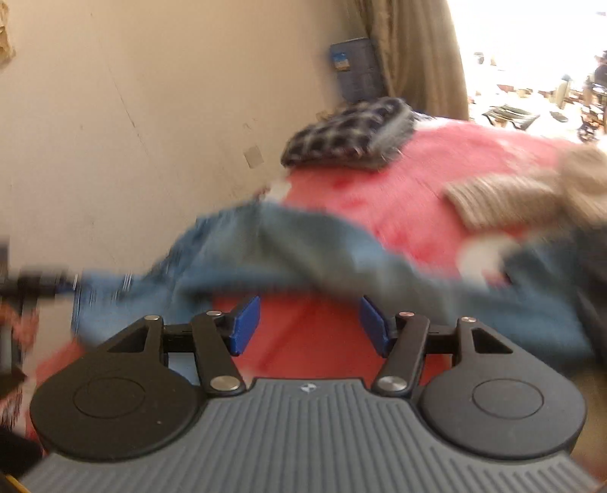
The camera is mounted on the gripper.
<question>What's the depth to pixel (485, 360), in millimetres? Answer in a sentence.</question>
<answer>From where the picture was taken, pixel (485, 360) is about 62 millimetres away.</answer>
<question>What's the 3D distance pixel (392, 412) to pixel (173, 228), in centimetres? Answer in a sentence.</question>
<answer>The distance from pixel (392, 412) to pixel (173, 228) is 123.5 centimetres.</answer>
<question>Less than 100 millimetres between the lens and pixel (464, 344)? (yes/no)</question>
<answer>Yes.</answer>
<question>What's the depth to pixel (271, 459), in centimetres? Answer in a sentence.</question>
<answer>Pixel (271, 459) has a depth from the camera of 4.0 centimetres.</answer>
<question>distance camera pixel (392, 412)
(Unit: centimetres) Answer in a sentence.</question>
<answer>Pixel (392, 412) lies at roughly 5.0 centimetres from the camera.</answer>
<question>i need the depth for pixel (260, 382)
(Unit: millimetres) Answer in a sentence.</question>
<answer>Along the camera's viewing axis, pixel (260, 382) is 61 millimetres out.</answer>
